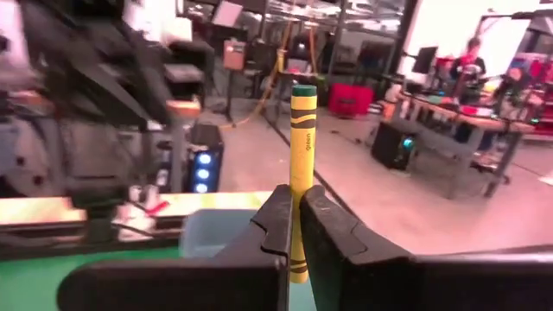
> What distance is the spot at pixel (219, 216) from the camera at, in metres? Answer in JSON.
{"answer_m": 0.510}
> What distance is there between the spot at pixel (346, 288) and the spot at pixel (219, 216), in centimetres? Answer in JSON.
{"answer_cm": 47.3}
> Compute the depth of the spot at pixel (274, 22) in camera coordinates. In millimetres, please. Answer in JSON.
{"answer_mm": 4008}
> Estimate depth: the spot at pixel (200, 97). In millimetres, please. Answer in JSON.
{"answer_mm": 297}
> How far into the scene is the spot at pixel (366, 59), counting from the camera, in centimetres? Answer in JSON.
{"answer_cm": 481.2}
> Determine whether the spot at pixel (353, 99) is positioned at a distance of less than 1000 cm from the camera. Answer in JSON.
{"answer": true}
